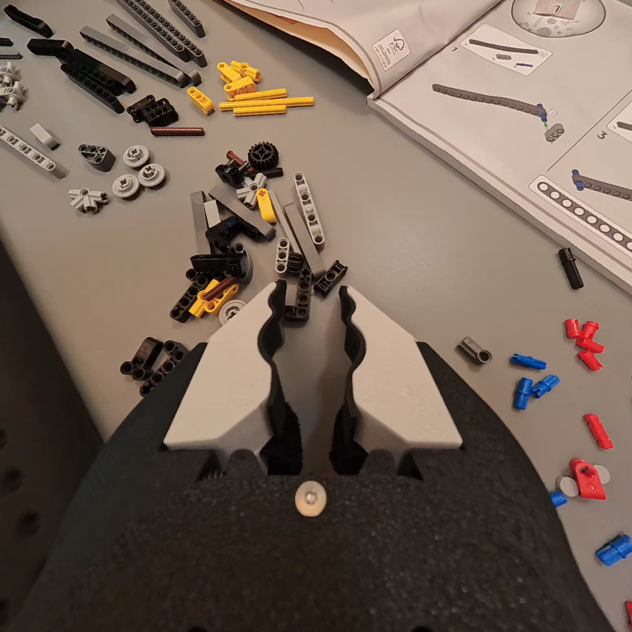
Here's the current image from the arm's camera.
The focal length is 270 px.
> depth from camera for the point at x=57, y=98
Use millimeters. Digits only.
219
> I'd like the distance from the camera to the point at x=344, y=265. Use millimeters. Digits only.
163
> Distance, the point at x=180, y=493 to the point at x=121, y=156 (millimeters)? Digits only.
244
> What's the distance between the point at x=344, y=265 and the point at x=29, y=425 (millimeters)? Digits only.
182
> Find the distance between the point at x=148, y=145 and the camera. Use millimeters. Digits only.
199
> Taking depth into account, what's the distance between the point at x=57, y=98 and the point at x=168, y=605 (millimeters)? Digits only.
344
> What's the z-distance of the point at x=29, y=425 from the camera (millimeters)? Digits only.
129
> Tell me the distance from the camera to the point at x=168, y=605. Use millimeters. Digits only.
38
